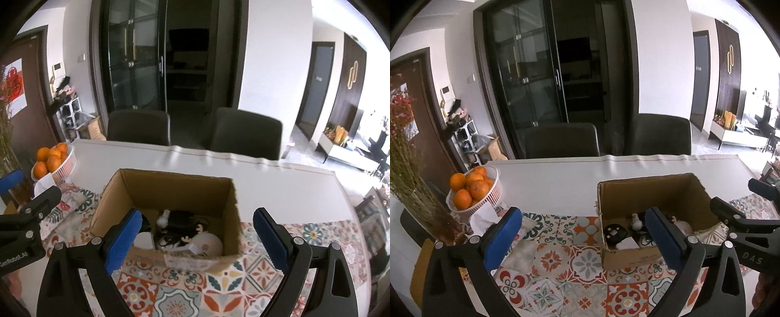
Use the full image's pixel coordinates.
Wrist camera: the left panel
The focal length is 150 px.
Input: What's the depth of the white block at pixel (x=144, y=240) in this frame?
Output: 11.1 inches
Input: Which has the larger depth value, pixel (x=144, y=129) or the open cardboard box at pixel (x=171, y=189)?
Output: pixel (x=144, y=129)
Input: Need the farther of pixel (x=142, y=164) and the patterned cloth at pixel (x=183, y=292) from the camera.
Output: pixel (x=142, y=164)
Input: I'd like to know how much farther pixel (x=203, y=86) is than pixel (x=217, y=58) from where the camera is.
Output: 64.2 inches
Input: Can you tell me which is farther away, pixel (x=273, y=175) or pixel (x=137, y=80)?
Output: pixel (x=137, y=80)
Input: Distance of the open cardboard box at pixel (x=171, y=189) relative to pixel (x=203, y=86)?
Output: 119.5 inches
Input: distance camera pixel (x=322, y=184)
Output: 18.8 inches
